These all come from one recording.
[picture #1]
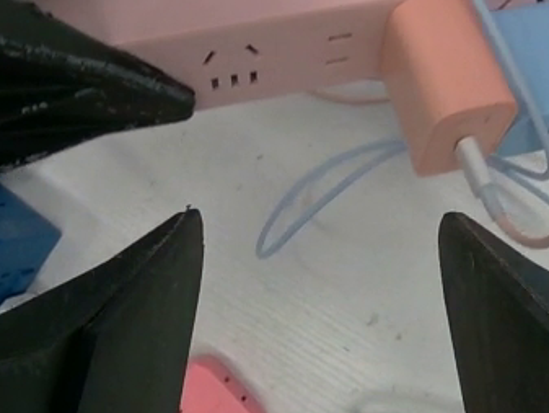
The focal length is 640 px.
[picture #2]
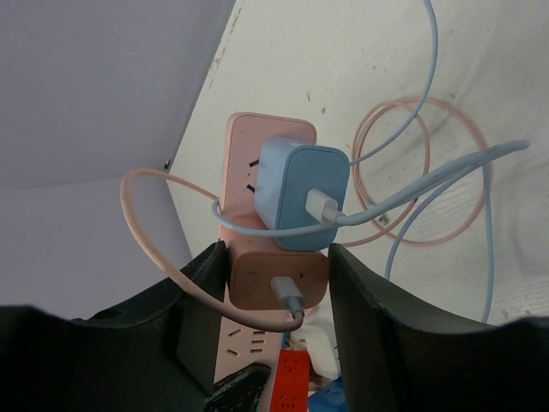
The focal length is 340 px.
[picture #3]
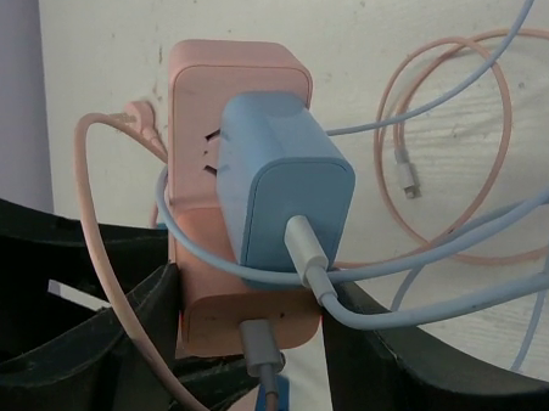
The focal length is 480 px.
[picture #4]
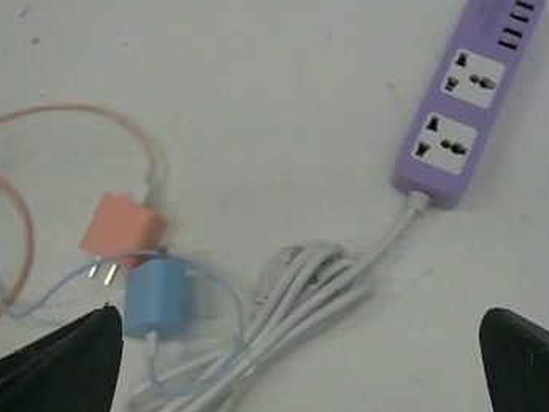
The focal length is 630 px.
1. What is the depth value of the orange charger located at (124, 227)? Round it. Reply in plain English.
In this image, the depth of the orange charger located at (124, 227) is roughly 0.42 metres.
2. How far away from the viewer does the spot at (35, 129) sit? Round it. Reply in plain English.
The spot at (35, 129) has a depth from the camera of 0.47 metres.
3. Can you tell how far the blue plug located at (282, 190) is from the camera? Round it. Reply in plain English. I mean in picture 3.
The blue plug located at (282, 190) sits 0.11 metres from the camera.
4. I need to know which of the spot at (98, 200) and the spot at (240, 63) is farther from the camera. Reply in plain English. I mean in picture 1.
For the spot at (98, 200) versus the spot at (240, 63), the deeper object is the spot at (98, 200).
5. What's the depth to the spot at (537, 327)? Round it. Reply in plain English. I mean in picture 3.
Along the camera's viewing axis, the spot at (537, 327) is 0.24 metres out.
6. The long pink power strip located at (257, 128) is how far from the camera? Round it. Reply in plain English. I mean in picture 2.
The long pink power strip located at (257, 128) has a depth from the camera of 0.15 metres.
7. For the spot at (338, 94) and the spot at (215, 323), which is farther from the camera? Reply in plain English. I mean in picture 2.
Ranking the spot at (338, 94) and the spot at (215, 323) by depth, the farther comes out as the spot at (338, 94).
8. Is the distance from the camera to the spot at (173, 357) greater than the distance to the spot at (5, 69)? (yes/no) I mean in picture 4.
No.
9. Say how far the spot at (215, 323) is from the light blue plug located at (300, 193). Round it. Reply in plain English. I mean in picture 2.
The vector from the spot at (215, 323) to the light blue plug located at (300, 193) has a length of 0.06 metres.
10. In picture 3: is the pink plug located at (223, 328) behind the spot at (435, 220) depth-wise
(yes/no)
No.
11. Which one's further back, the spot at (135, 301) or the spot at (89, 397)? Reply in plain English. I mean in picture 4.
Of the spot at (135, 301) and the spot at (89, 397), the one farther from the camera is the spot at (135, 301).
